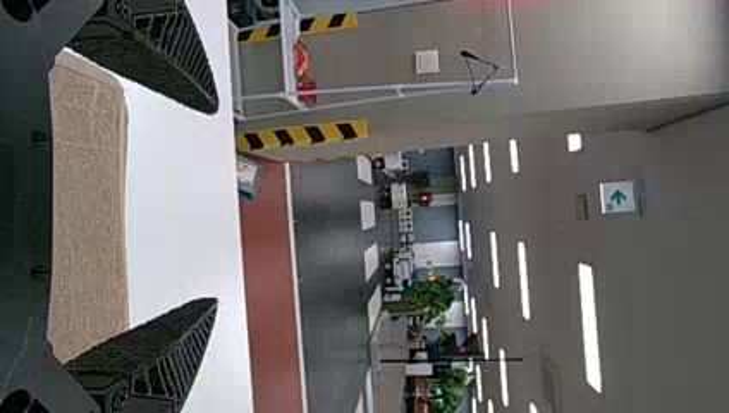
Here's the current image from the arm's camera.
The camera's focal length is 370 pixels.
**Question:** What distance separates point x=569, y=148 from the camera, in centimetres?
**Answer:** 390.7 centimetres

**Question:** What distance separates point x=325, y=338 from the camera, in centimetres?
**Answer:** 405.5 centimetres

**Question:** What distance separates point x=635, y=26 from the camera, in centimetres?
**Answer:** 187.5 centimetres

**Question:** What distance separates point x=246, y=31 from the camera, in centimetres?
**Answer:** 220.5 centimetres

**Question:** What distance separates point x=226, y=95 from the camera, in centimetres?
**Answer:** 51.7 centimetres

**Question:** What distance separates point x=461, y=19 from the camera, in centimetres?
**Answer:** 202.4 centimetres

